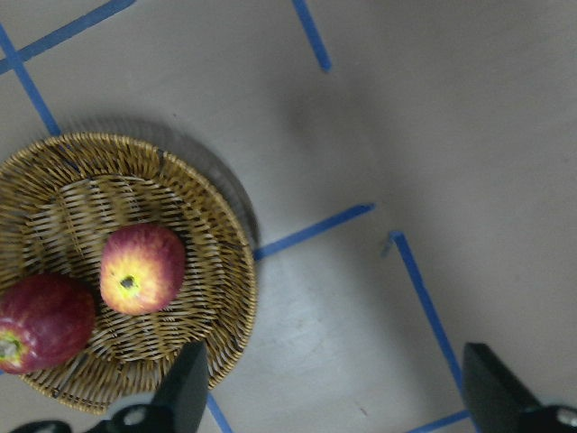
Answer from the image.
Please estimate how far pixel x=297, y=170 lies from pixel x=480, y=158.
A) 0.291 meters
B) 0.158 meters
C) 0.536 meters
B)
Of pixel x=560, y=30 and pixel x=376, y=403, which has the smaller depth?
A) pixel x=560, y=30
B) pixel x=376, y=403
A)
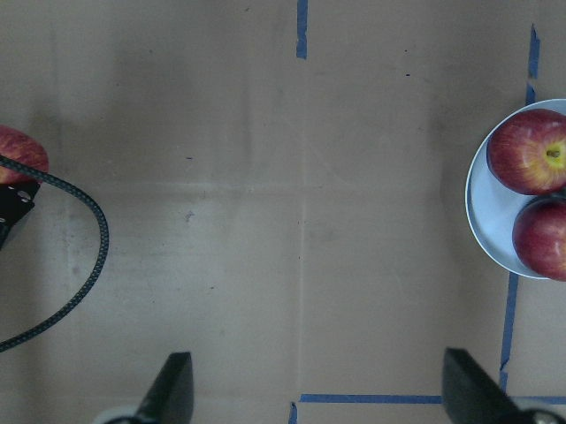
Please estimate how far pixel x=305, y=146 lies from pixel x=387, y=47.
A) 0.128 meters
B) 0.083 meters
A)
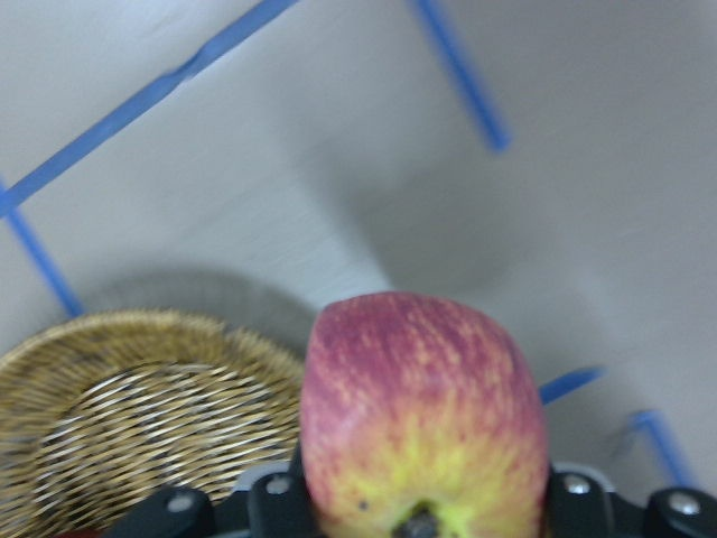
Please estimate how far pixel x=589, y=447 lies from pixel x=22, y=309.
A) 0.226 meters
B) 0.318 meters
B)
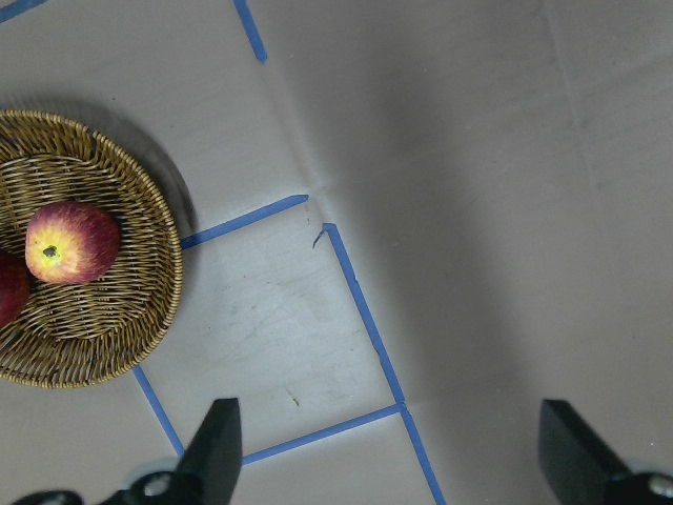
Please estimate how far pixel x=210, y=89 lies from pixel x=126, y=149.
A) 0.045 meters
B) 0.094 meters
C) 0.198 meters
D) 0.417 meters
B)
